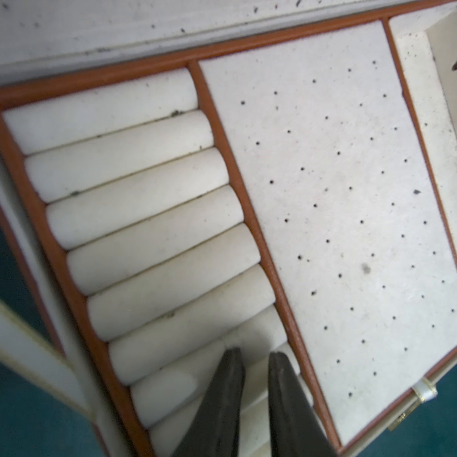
The narrow trough at 441,157 lies at roughly 14.6 centimeters from the camera.
The true length of the peg-hole panel at 337,206, not its pixel size, is 14.5 centimeters.
A string stretched from the peg-hole panel at 337,206 to the narrow trough at 441,157 would measure 8.8 centimeters.
The peg-hole panel at 337,206 appears at a camera distance of 10.5 centimeters.
